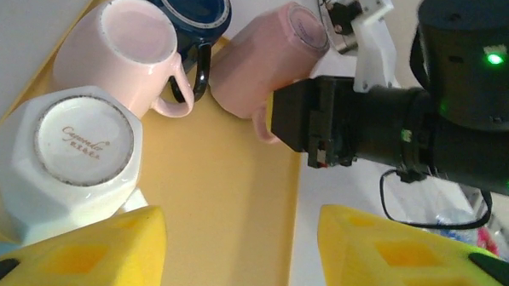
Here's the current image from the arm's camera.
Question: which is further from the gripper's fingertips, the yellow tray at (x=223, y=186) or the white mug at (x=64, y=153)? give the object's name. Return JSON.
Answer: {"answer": "yellow tray"}

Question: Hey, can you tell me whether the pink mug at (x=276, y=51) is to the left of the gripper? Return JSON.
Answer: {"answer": false}

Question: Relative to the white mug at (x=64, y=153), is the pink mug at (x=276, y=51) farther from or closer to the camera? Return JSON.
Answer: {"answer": "farther"}

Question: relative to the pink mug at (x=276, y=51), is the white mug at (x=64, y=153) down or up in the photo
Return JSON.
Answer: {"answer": "down"}

